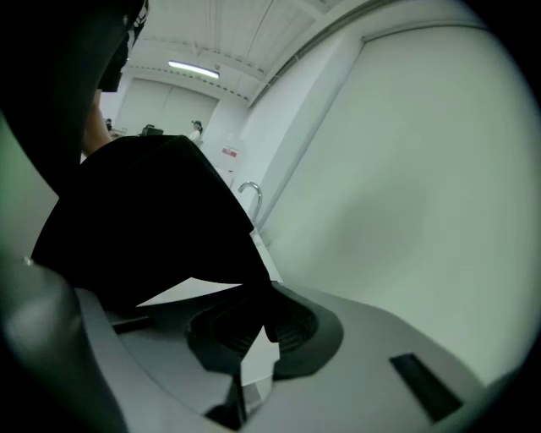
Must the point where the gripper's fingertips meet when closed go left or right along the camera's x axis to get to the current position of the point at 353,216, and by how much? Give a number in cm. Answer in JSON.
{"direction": "right", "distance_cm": 28.4}

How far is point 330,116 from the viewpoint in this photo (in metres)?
0.58

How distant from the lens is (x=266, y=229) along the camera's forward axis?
0.83 meters

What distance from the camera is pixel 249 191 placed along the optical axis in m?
0.87

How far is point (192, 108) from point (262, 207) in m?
4.37

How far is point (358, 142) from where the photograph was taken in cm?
40.6

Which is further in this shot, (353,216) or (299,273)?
(299,273)

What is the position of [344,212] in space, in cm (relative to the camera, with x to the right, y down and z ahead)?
(26.1, -1.7, 41.1)

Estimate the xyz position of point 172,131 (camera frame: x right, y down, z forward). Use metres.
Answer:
(-2.955, -2.614, 2.879)

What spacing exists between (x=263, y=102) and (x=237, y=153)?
1200 millimetres

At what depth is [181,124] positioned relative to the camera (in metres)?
2.87

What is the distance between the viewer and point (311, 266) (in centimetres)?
47.0

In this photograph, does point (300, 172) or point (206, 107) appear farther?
point (206, 107)

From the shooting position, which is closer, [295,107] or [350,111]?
[350,111]

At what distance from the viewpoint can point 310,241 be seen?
1.666 ft

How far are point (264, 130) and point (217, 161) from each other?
767 mm

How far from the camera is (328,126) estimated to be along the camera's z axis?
1.893 feet

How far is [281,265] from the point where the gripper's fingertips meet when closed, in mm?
544

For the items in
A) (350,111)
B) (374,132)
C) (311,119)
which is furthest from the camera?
(311,119)

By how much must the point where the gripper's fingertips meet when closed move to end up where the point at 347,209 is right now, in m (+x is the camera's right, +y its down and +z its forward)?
(0.275, -0.081, 0.299)

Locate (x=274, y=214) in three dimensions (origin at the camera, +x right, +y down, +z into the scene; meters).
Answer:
(0.026, -0.019, 0.806)

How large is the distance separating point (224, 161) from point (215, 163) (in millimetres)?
120

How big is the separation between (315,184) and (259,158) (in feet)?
1.79

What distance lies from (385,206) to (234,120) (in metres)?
4.28

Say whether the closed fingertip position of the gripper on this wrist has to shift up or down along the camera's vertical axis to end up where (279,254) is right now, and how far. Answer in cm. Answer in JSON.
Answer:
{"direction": "down", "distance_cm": 14.4}

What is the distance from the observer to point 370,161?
35.6 cm

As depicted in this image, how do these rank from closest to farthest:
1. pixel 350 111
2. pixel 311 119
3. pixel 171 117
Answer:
pixel 350 111 → pixel 311 119 → pixel 171 117
